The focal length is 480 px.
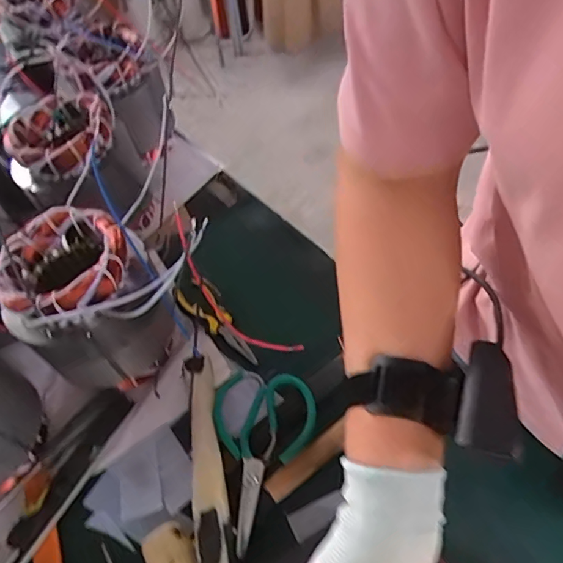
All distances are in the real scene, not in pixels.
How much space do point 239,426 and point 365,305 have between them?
285mm

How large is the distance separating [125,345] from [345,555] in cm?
32.5

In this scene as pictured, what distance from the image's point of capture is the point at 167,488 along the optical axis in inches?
19.25

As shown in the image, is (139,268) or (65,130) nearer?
(139,268)

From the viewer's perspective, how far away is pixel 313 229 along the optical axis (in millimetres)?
1868

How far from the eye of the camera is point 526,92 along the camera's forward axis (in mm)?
192

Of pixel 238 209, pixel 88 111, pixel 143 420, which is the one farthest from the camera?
pixel 238 209

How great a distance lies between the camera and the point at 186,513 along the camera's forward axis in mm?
473

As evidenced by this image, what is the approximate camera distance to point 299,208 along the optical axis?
5.970 feet

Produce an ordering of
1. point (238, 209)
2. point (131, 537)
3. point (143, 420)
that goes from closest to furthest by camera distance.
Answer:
1. point (131, 537)
2. point (143, 420)
3. point (238, 209)

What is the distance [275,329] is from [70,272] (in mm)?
258

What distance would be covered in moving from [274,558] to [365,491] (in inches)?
8.87

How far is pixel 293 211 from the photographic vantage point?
1810 mm

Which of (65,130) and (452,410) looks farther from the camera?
(65,130)

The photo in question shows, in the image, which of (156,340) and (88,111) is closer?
(156,340)

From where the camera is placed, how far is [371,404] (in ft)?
0.92

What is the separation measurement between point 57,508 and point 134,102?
1.788 feet

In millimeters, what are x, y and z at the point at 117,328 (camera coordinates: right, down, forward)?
(-167, 48, 482)

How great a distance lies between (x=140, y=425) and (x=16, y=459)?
12.5 cm

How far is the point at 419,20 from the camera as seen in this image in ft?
0.76

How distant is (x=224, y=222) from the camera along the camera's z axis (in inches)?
26.21

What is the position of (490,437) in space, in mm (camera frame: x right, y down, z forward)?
(117, 88, 266)

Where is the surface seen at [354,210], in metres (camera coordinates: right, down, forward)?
(0.046, -0.044, 0.307)
